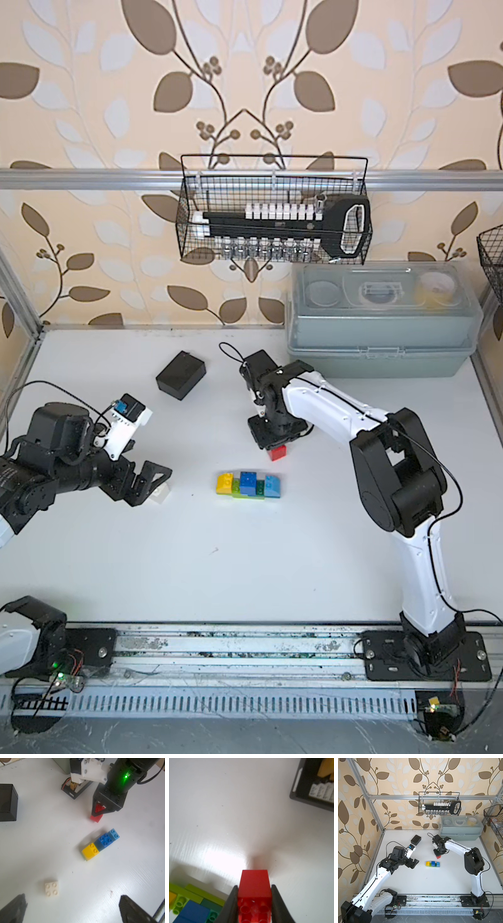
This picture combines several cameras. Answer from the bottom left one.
how much further forward from the gripper tips to the light-blue square brick @ (114, 833)
=> 0.205m
how much further forward from the gripper tips to the black rectangular box @ (0, 801)
=> 0.237m
how much further forward from the gripper tips to the blue square brick @ (104, 841)
=> 0.181m
how much further forward from the gripper tips to the yellow square brick @ (90, 851)
=> 0.168m
how much further forward from the gripper tips to the cream-white square plastic brick @ (52, 888)
=> 0.098m
